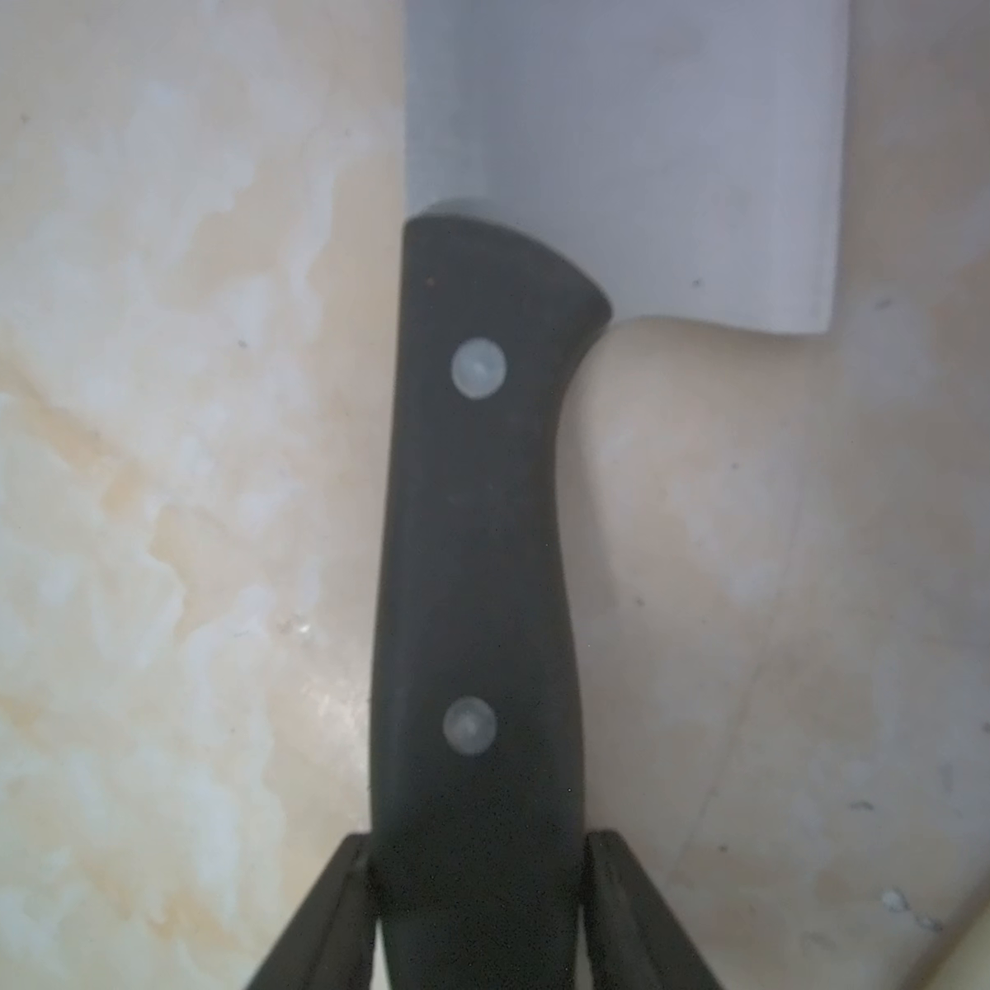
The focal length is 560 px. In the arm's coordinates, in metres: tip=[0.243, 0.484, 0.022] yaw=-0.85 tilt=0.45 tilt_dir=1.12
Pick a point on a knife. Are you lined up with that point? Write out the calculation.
Knife: at (476, 558)
Where the gripper would land: (484, 831)
Offset right in the image ~ 0.001 m
Offset up in the image ~ 0.045 m
Image right, in the arm's axes = (cos(yaw), sin(yaw)) = (cos(-0.85), sin(-0.85)) = (0.660, -0.751)
Image up, in the arm's axes = (-sin(yaw), cos(yaw)) = (0.751, 0.660)
Move = offset right * image right + offset up * image up = 0.001 * (0.660, -0.751) + 0.045 * (0.751, 0.660) = (0.034, 0.029) m
Goal = tip + move = (0.243, 0.484) + (0.034, 0.029) = (0.277, 0.513) m
Distance to move = sqrt(0.034**2 + 0.029**2) = 0.045 m
Lined up (within 0.02 m)? 0.045 >= 0.02, so no
